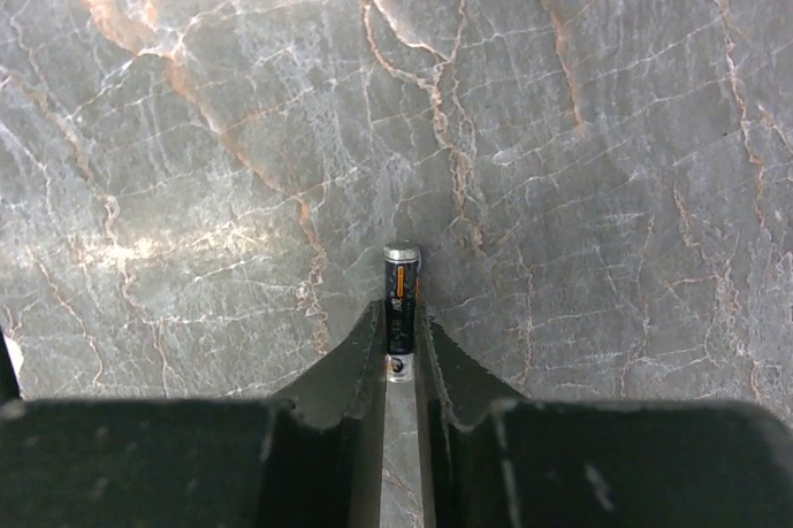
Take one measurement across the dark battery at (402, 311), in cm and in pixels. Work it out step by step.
True size ≈ 3.4 cm
Edges: (402, 242), (402, 354)
Apparent size = 354 - 242 = 112 px
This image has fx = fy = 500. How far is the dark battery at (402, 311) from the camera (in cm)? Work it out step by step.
Distance from the camera = focal length * true size / apparent size = 500 * 3.4 / 112 = 15.2 cm
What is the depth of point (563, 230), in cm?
15.3
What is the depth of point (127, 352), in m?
0.149
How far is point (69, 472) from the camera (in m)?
0.031
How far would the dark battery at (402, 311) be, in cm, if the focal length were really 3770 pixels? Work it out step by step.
Distance from the camera = focal length * true size / apparent size = 3770 * 3.4 / 112 = 114.4 cm
